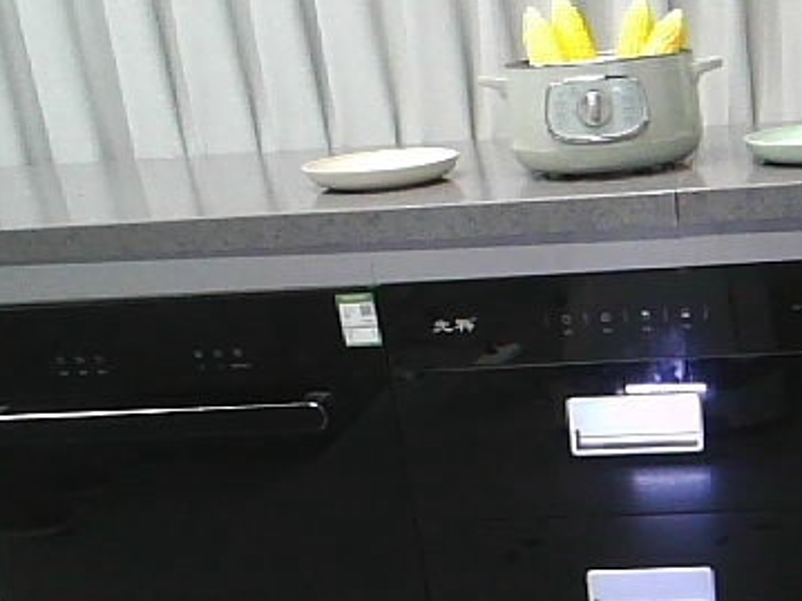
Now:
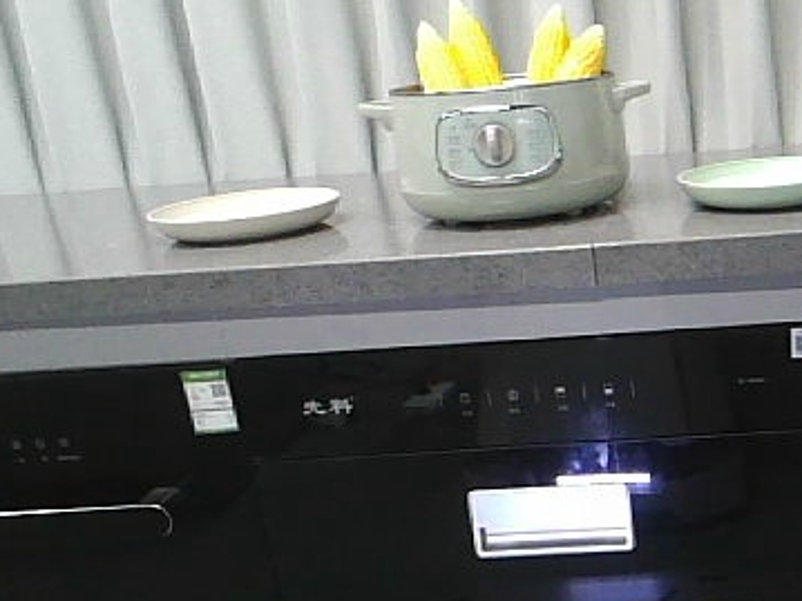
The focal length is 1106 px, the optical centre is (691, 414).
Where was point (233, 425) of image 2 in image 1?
[377, 340]
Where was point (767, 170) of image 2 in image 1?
out of view
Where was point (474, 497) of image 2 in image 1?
[571, 403]
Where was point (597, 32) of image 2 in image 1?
[677, 15]
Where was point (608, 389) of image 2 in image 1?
[685, 313]
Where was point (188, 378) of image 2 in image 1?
[342, 300]
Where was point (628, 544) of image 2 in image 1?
[699, 445]
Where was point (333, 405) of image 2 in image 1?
[458, 324]
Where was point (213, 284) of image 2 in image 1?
[367, 221]
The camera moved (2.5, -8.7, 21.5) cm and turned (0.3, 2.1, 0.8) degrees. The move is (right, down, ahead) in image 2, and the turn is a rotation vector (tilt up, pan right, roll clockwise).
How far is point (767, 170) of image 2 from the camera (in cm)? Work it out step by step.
In image 1: out of view, so can't triangulate
Depth ≈ 123.0 cm
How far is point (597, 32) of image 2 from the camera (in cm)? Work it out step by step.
In image 1: (677, 15)
Lens distortion: small
Without the rotation = (677, 15) rotated by (-0.3, -2.1, -0.8) degrees = (631, 22)
Parallax in x = 631 - 597 = 34 px
Pixels from centre = 631 - 691 = -60 px
Depth = (focal length × move right - pixels from centre × move ahead) / parallax = (1106 × 2.5 - (-60) × 21.5) / 34 = (2765 - (-1290)) / 34 = 4055 / 34 = 119.3 cm
